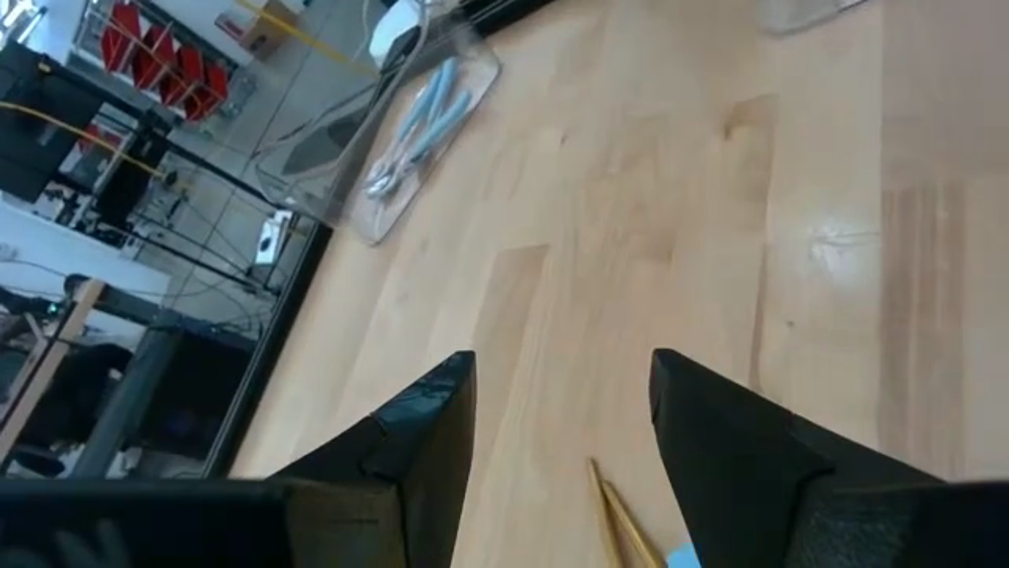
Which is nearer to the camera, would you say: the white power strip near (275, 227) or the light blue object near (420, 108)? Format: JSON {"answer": "light blue object"}
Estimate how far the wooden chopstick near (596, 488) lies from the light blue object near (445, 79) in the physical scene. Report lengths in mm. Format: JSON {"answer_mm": 474}
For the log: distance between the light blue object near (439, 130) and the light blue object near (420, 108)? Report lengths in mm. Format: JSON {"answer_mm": 72}
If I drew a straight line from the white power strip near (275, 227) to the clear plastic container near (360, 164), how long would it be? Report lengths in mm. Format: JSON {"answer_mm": 3138}
